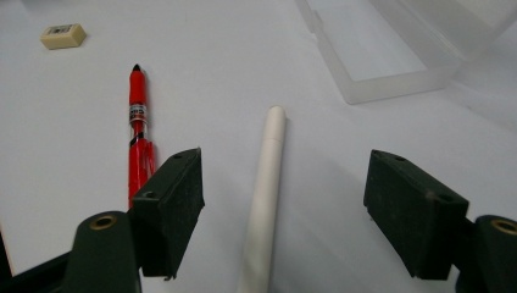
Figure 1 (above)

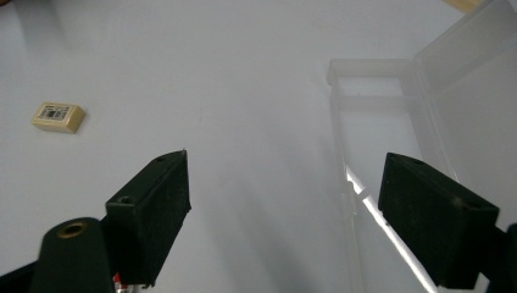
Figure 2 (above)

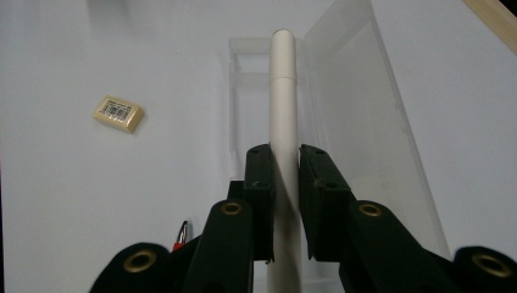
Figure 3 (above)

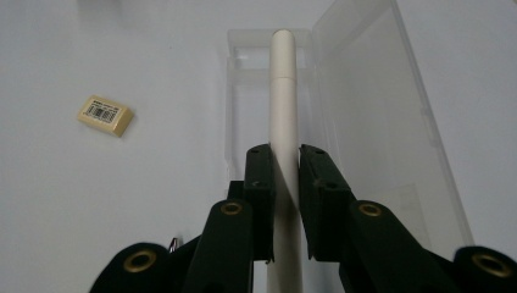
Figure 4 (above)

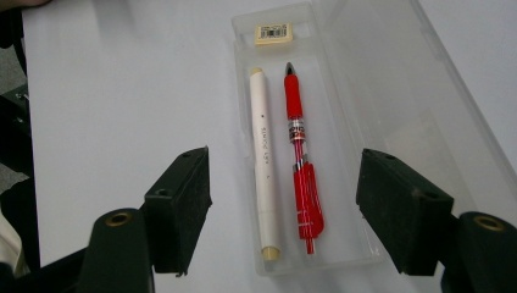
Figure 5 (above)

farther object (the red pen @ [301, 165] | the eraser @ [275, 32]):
the eraser
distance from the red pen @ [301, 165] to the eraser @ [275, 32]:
4.9 inches
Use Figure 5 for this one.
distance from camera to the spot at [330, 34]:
9.4 inches
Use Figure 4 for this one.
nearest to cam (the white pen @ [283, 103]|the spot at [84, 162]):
the white pen @ [283, 103]
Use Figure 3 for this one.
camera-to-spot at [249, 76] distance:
10.2 inches
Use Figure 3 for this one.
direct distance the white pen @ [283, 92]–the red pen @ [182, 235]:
5.6 inches
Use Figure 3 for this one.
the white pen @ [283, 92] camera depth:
3.9 inches
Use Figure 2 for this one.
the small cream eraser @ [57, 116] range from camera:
8.8 inches
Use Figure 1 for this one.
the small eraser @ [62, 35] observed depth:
10.0 inches
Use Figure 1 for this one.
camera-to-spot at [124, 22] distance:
11.2 inches
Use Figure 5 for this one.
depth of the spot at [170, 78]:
9.6 inches
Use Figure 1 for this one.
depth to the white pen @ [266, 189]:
5.4 inches
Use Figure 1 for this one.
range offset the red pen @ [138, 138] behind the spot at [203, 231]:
1.2 inches
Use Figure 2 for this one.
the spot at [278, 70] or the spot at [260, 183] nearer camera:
the spot at [260, 183]
